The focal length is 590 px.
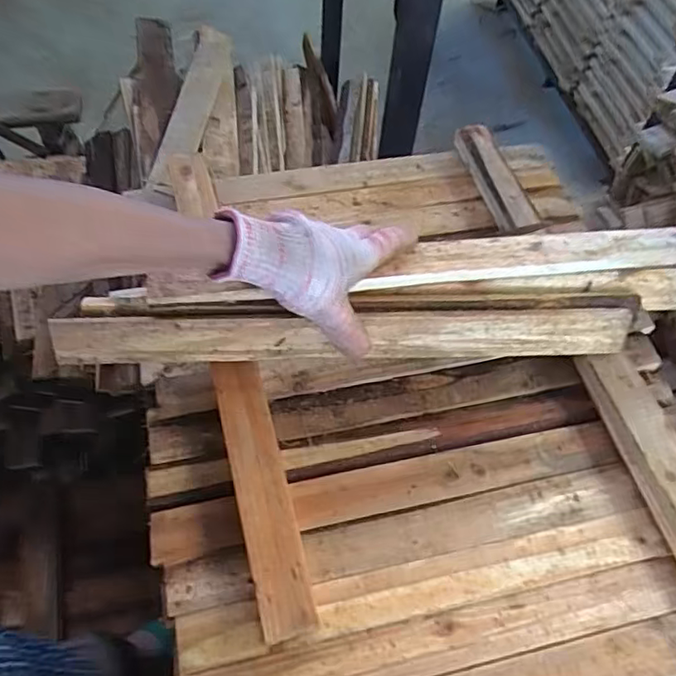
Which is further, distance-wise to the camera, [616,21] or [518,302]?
[616,21]

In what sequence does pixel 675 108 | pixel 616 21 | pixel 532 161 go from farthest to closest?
pixel 616 21
pixel 675 108
pixel 532 161

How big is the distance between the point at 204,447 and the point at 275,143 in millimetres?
838

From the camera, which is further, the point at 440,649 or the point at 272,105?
the point at 272,105

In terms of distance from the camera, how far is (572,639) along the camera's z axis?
0.459m

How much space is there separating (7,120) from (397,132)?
6.430 ft

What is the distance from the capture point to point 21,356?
1.306 m

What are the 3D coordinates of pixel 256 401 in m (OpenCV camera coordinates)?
(-0.071, 0.055, 0.517)

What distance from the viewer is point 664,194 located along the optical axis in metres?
1.209

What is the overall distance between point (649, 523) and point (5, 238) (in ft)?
1.753

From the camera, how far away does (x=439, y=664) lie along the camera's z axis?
1.459 ft

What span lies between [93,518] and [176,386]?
3.231 feet

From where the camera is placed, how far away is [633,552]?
495mm

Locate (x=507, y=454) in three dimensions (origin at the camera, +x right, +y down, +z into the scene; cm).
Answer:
(15.2, 10.5, 53.3)

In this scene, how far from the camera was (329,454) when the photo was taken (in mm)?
527

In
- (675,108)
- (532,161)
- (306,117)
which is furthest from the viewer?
(306,117)

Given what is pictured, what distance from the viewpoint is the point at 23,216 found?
0.354m

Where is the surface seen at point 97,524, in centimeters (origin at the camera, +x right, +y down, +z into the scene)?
(-55.3, 42.9, 136.3)

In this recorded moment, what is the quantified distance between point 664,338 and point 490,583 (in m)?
1.022

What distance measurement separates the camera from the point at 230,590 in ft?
1.518

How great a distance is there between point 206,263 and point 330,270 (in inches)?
3.72

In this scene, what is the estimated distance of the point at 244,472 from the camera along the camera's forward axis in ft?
1.586

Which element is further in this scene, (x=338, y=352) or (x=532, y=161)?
(x=532, y=161)
